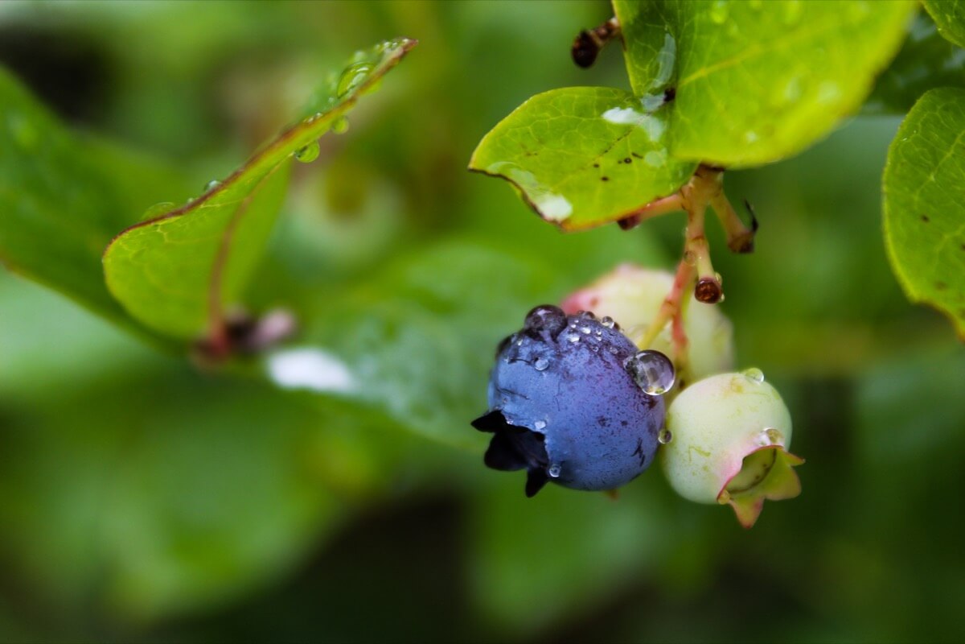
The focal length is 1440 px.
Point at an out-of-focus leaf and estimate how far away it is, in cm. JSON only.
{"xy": [433, 328], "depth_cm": 13.1}
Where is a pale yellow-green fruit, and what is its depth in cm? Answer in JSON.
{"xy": [642, 308], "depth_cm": 10.4}
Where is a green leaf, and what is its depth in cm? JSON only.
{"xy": [227, 218], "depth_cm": 10.7}
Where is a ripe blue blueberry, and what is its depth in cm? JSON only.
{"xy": [573, 403], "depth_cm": 9.4}
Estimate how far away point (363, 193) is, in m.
0.173
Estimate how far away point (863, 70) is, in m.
0.079
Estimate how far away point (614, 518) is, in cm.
17.1
